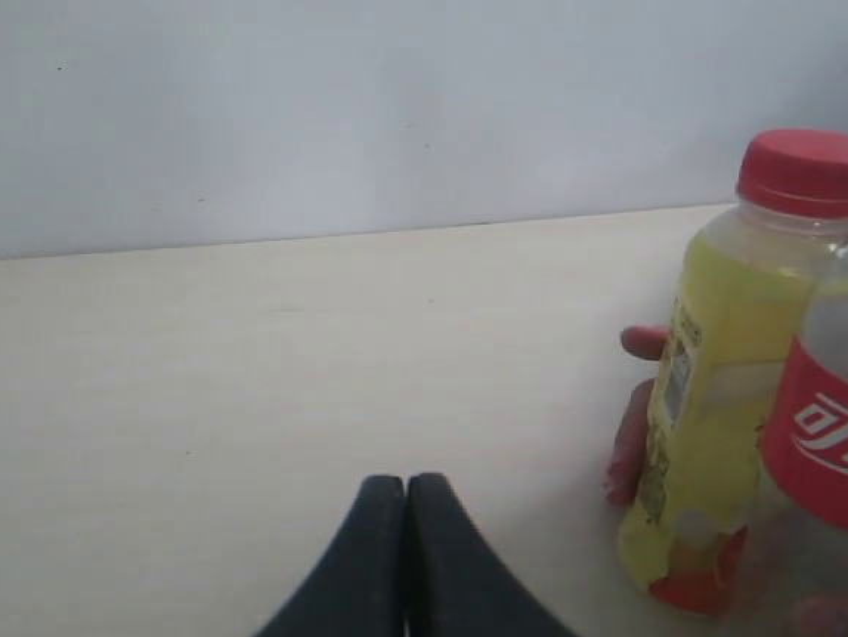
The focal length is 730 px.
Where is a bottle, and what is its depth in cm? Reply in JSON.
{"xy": [755, 265], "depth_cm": 24.6}
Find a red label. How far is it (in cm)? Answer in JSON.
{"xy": [817, 432], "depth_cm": 20.8}
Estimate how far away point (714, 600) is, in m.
0.314
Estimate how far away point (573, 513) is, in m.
0.377
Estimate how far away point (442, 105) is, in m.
0.633
